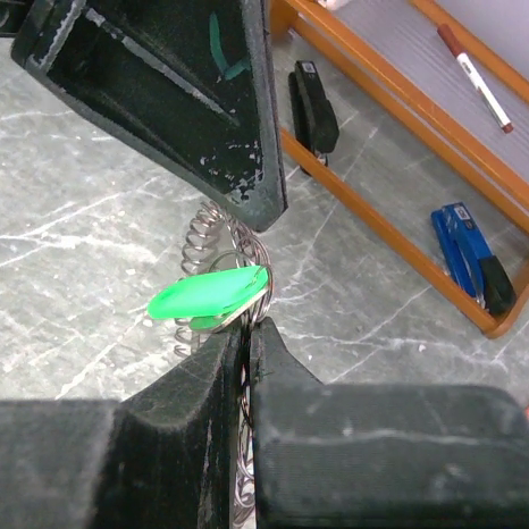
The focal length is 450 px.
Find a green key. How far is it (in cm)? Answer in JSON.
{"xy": [211, 294], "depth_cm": 13.7}
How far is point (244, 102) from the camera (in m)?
0.13
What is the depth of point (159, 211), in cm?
50.9
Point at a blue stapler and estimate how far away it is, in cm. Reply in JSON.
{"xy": [477, 271], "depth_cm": 53.5}
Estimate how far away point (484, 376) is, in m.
0.54
